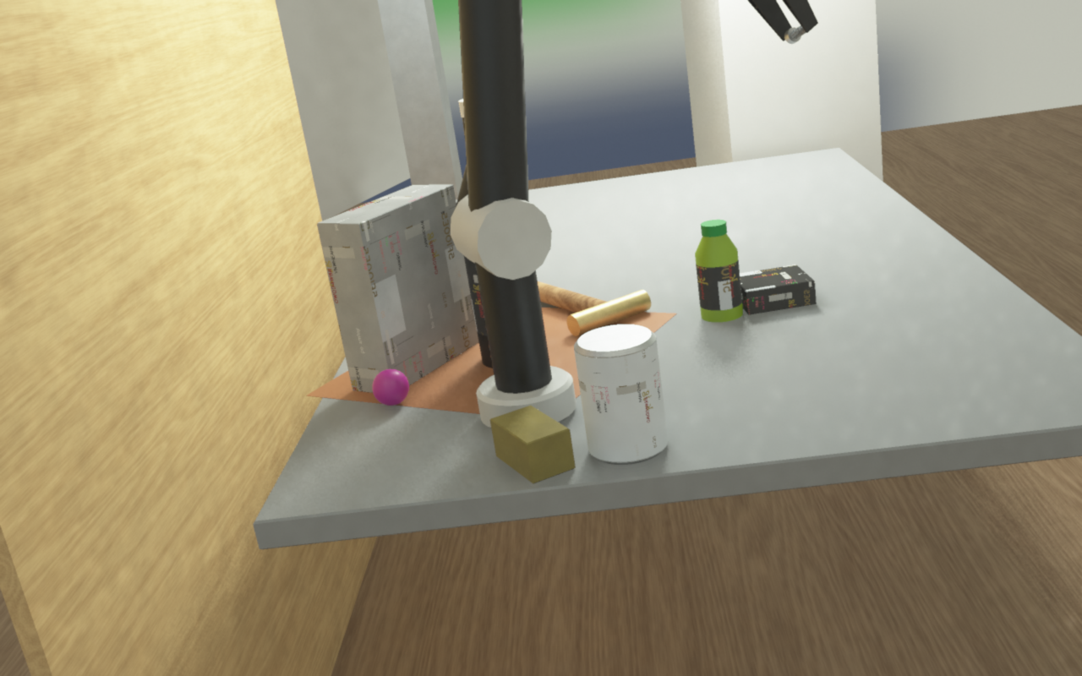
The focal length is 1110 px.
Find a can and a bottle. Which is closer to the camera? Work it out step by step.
Can: at (621, 394), depth ≈ 97.0 cm
Bottle: at (718, 274), depth ≈ 129.4 cm
Depths: 97.0 < 129.4
Closer: can
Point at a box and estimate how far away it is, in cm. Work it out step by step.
Position in the image: (776, 289)
Edge pixels: (741, 294), (814, 283)
Span in pixels = √((814 − 741)² + (294 − 283)²) = 74 px
Physical span ≈ 8.7 cm
Depth = focal length × physical span ÷ span in pixels = 1110 × 8.7 ÷ 74 = 130.5 cm
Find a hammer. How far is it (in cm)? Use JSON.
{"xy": [593, 308], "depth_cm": 134.7}
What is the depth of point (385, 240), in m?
1.211
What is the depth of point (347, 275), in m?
1.212
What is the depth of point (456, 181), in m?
4.367
